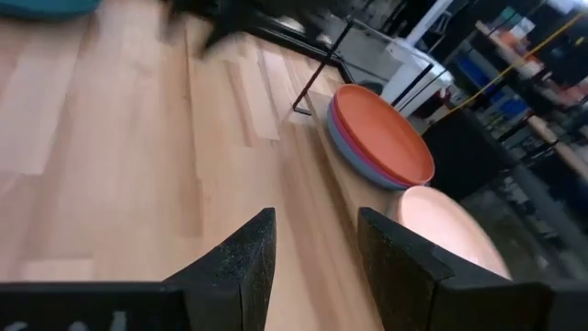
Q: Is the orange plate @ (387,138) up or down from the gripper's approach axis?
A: down
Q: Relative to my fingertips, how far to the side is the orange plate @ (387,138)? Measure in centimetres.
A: 14.8 to the right
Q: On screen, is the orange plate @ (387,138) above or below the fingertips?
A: above
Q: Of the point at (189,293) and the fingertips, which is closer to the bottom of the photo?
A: the point at (189,293)
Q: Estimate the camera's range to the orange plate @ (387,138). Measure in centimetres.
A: 49.9
